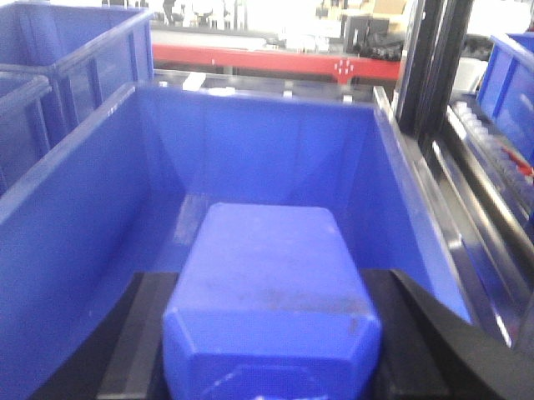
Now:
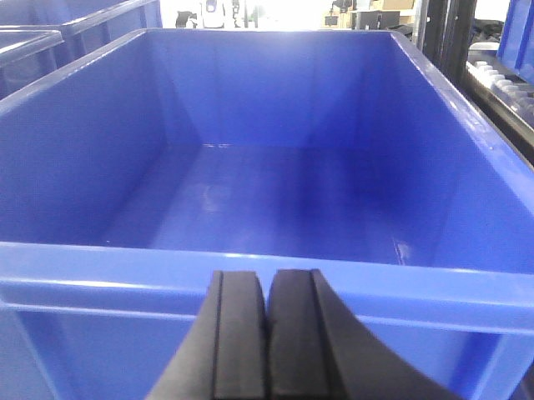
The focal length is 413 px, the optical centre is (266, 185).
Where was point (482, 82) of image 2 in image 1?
[459, 131]
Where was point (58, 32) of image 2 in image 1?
[45, 80]
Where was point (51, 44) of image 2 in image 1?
[37, 94]
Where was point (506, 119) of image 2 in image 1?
[477, 176]
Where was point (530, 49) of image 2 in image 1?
[508, 100]
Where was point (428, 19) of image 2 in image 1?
[413, 65]
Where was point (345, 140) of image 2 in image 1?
[324, 198]
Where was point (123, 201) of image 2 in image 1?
[105, 265]
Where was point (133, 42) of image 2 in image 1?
[123, 106]
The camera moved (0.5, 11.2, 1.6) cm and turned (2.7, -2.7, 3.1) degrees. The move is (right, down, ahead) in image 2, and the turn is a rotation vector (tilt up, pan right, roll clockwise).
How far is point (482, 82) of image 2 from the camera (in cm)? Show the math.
Match in image 1: (459, 131)
Lens distortion: small
Corrected for the turn = (459, 131) rotated by (-2.7, 2.7, -3.1) degrees = (479, 139)
Disparity in y = 139 - 82 = 57 px
Pixels from centre = 139 - 185 = -46 px
Depth = (focal length · move down - pixels from centre · move ahead) / disparity = (413 · 11.2 - (-46) · 1.6) / 57 = (4625.6 - (-73.6)) / 57 = 4699.2 / 57 = 82.4 cm
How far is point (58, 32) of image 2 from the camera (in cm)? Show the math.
Match in image 1: (45, 80)
Lens distortion: small
Corrected for the turn = (45, 80) rotated by (-2.7, 2.7, -3.1) degrees = (67, 114)
Disparity in y = 114 - 32 = 82 px
Pixels from centre = 114 - 185 = -71 px
Depth = (focal length · move down - pixels from centre · move ahead) / disparity = (413 · 11.2 - (-71) · 1.6) / 82 = (4625.6 - (-113.6)) / 82 = 4739.2 / 82 = 57.8 cm
